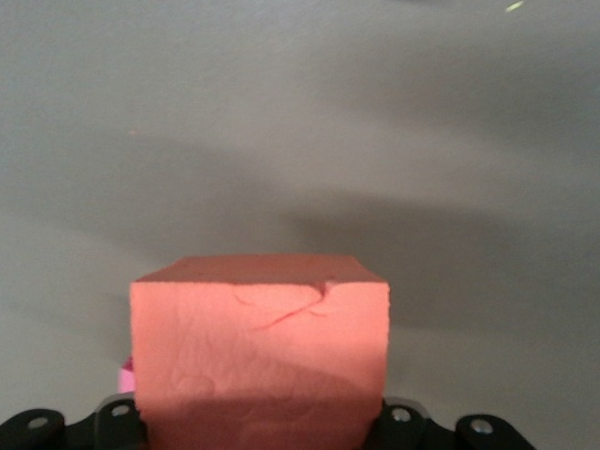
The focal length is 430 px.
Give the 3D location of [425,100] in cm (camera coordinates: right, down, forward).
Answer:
(5.5, -5.5, 18.8)

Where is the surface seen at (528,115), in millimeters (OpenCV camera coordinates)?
(97, -47, 182)

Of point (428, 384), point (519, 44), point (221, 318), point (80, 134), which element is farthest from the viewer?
point (428, 384)

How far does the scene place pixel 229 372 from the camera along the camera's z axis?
108 millimetres

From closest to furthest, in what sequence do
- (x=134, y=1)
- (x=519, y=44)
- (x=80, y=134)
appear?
(x=519, y=44) < (x=134, y=1) < (x=80, y=134)

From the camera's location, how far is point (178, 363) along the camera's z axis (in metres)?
0.11

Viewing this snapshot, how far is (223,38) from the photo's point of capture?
0.636 ft

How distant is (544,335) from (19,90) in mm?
307

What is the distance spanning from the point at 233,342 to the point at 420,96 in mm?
137

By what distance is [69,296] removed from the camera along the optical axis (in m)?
0.28

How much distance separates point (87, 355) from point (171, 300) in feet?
0.81

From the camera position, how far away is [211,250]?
0.24m

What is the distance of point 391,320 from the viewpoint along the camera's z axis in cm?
24.0

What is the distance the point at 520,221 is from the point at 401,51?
97 mm

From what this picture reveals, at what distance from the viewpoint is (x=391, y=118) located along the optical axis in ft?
0.64

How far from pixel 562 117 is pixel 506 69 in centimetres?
3.2

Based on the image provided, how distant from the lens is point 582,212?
0.20 metres

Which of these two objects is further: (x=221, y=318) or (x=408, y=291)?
(x=408, y=291)

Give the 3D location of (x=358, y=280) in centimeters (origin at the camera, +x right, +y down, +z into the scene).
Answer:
(1.5, 1.4, 10.9)

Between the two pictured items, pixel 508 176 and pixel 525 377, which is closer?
pixel 508 176

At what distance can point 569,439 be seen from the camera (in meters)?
0.25

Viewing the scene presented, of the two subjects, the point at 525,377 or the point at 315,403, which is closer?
the point at 315,403

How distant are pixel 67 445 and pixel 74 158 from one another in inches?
6.89
